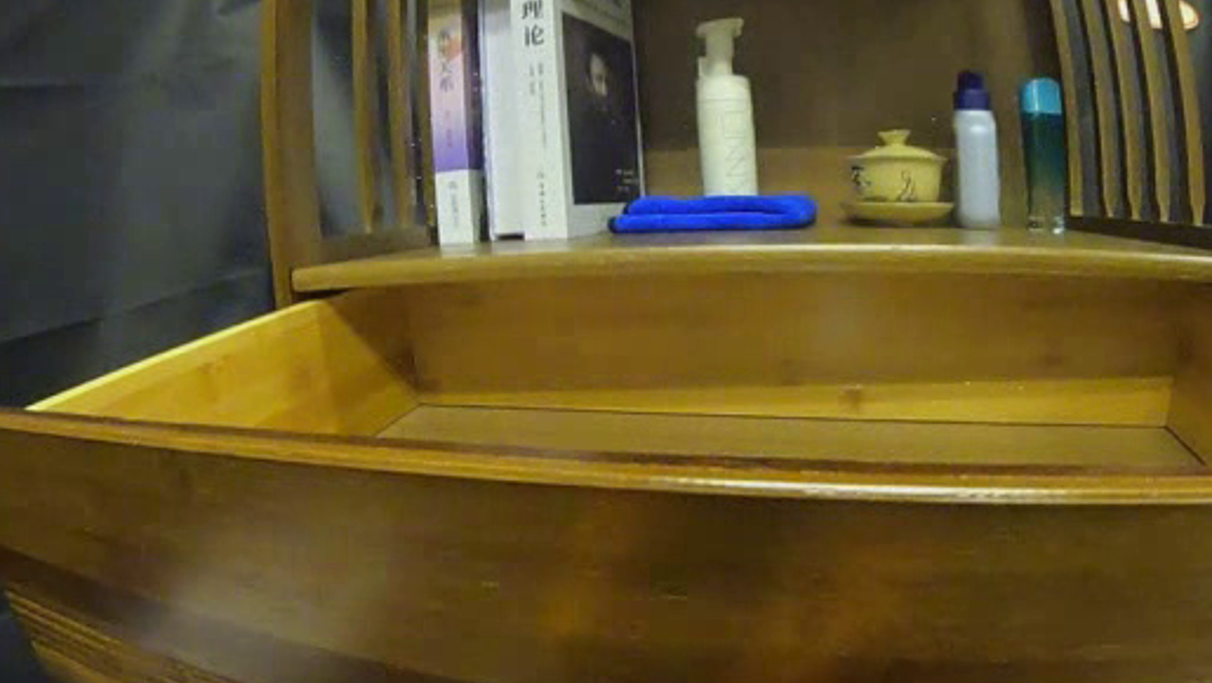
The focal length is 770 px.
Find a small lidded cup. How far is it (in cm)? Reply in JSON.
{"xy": [897, 177], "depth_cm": 50.4}
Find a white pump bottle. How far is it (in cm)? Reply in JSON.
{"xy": [728, 114], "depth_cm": 54.5}
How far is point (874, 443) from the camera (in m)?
0.399
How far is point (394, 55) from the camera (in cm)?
50.1
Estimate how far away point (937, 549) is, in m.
0.118
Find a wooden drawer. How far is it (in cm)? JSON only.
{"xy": [787, 606], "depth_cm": 12.9}
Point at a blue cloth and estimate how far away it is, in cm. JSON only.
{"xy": [711, 213], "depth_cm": 52.2}
